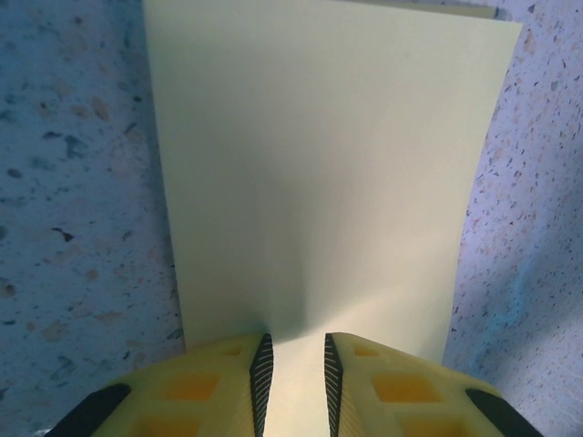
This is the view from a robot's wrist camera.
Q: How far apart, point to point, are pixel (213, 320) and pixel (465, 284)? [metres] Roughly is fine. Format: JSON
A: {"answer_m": 0.10}
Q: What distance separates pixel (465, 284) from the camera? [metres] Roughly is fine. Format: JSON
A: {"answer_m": 0.14}
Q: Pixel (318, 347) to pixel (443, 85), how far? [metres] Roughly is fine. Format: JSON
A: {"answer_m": 0.08}
